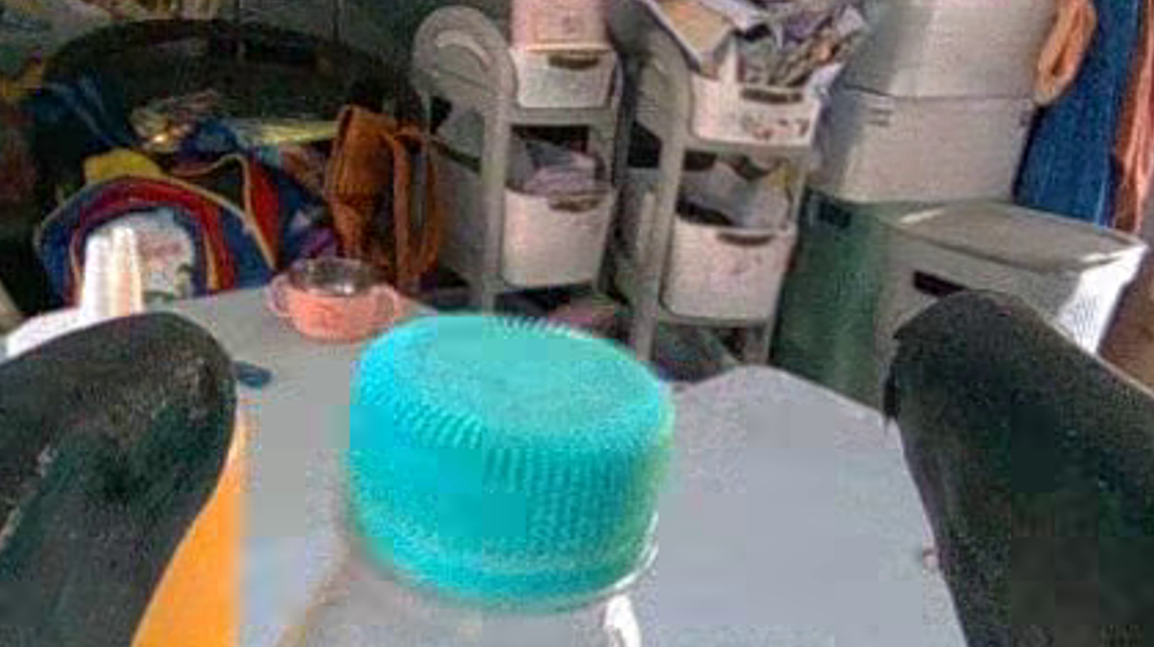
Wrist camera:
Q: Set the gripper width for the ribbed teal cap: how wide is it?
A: 27 mm.
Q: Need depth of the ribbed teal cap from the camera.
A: 87 mm.
